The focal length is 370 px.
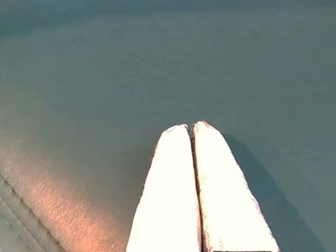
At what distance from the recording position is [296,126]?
0.171m

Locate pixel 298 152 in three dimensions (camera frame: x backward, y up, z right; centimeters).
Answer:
(-15.9, -1.2, 5.7)

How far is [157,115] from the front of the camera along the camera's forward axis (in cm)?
16.5

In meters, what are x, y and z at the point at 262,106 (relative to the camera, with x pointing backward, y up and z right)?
(-0.176, 0.009, 0.045)

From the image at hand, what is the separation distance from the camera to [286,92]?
185mm

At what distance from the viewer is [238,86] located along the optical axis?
0.183 metres

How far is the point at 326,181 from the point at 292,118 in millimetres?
36

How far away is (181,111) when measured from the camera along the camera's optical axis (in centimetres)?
16.7

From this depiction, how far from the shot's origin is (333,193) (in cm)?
14.7

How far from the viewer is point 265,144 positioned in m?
0.160

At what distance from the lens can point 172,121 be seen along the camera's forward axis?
6.42 inches
